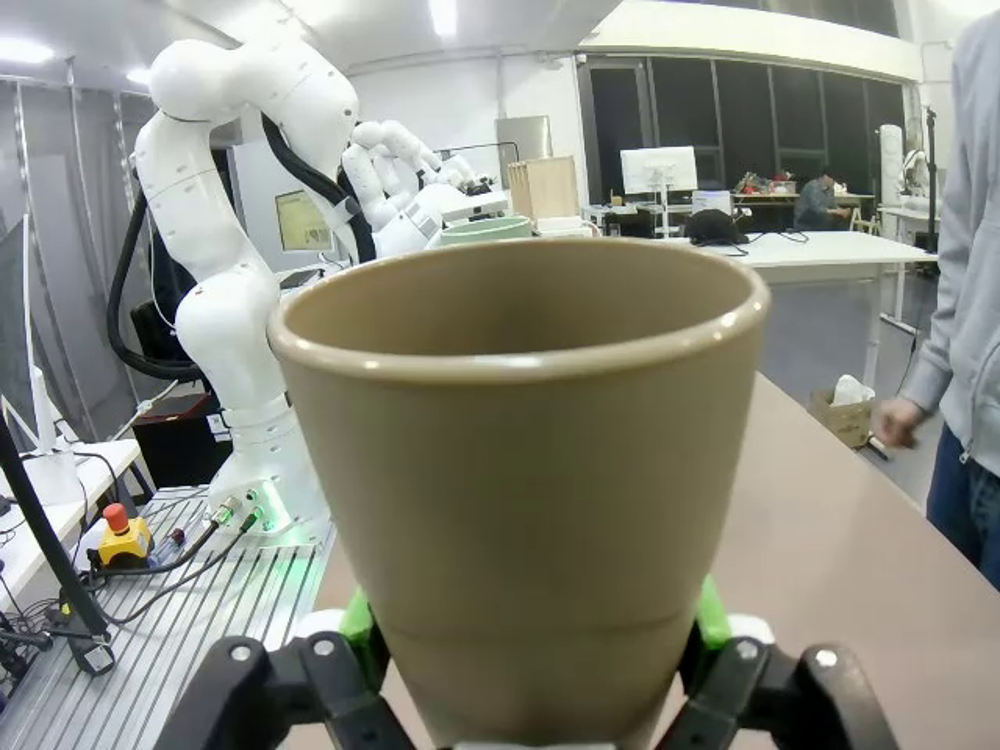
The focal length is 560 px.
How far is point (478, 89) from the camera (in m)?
5.319
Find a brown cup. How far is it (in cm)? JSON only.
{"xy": [525, 469], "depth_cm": 5.9}
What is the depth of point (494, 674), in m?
0.079
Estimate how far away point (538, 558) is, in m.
0.065
